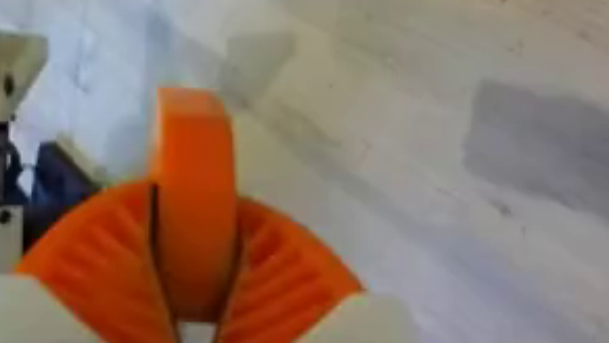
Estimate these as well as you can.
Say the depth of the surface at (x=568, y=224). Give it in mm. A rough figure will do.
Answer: 326
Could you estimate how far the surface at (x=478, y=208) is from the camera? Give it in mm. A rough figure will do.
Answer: 354
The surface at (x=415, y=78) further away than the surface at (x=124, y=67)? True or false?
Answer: False.
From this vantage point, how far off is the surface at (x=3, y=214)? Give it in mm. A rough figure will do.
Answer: 370
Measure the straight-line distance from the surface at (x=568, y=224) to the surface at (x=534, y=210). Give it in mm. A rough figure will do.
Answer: 15
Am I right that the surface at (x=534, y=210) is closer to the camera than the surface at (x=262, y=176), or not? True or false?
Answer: True.
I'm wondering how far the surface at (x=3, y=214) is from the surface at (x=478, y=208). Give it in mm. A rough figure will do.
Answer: 228
